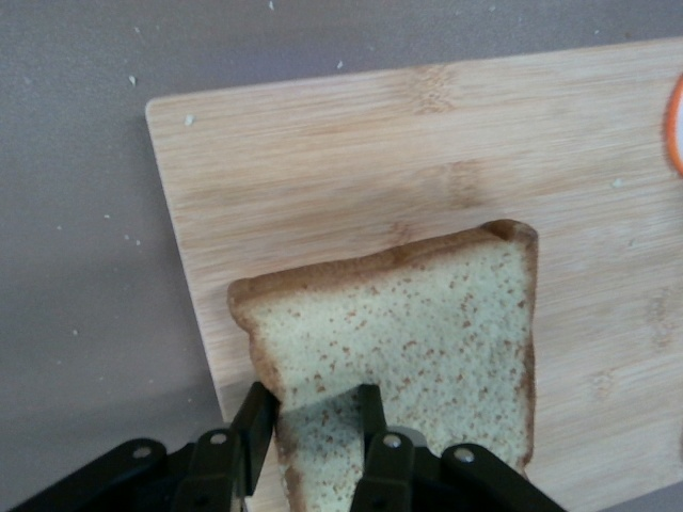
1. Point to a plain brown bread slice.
(427, 331)
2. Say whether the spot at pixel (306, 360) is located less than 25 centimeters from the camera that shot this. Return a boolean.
true
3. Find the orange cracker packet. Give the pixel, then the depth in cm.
I can't see the orange cracker packet here.
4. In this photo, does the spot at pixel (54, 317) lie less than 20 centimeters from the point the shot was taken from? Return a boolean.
true
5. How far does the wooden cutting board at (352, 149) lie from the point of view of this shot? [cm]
15.0 centimeters
